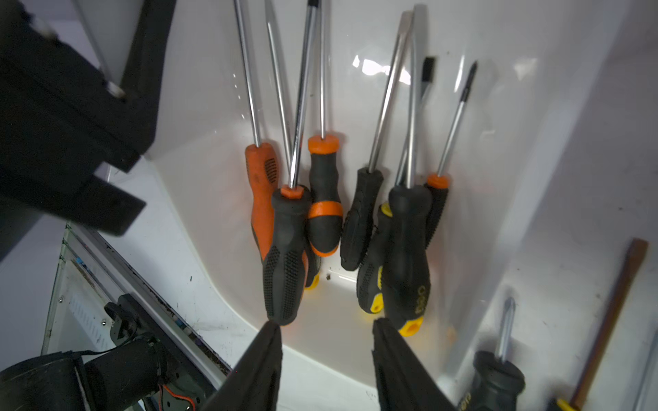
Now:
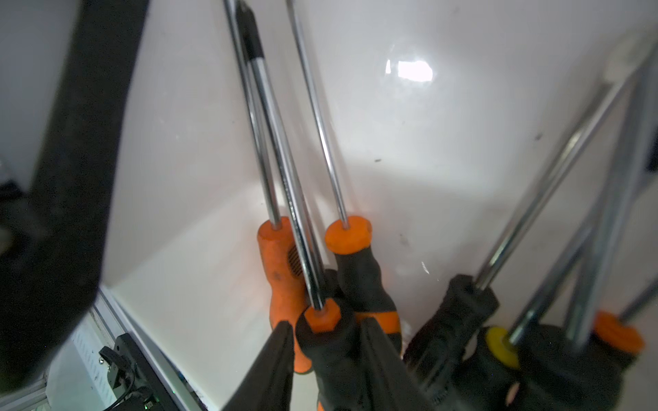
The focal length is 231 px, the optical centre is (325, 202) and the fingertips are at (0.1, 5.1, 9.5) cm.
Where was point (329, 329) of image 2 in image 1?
[297, 198]
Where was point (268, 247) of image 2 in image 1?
[252, 156]
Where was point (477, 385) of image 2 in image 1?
[380, 238]
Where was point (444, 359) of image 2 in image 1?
[357, 221]
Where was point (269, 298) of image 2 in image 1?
[250, 204]
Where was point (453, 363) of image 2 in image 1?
[364, 227]
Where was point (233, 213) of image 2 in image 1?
[224, 140]
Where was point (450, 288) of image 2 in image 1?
[358, 176]
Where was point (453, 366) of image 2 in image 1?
[365, 230]
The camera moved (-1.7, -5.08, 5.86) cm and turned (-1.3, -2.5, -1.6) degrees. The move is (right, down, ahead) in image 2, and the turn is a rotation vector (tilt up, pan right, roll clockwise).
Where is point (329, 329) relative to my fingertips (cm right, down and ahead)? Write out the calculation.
In image 1: (297, 198)
Lens distortion: small
Without the rotation = (297, 198) rotated by (1.3, 2.5, 1.6) degrees = (307, 192)
Parallax in y = 192 - 329 = -137 px
Pixels from centre = 192 - 202 = -10 px
Depth = (focal length * move down - pixels from centre * move ahead) / parallax = (231 * (-5.08) - (-10) * 5.86) / (-137) = (-1173.48 - (-58.6)) / (-137) = -1114.88 / (-137) = 8.1 cm
Right of the camera ~ 0.2 cm
Down from the camera ~ 4.1 cm
Offset = (right, down, depth) - fingertips = (0.2, 4.1, 8.1) - (0.1, 5.1, 9.5) = (0.1, -1.0, -1.4) cm
Would closing now pinch that exact spot? maybe
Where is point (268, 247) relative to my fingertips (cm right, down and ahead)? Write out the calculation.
In image 1: (252, 156)
Lens distortion: small, but non-square pixels can throw off triangulation
Estimated depth ~ 9.5 cm
Right of the camera ~ -2.3 cm
Down from the camera ~ 1.7 cm
Offset = (right, down, depth) - fingertips = (-2.3, 1.7, 9.5) - (0.1, 5.1, 9.5) = (-2.4, -3.4, 0.0) cm
Would closing now pinch that exact spot? no
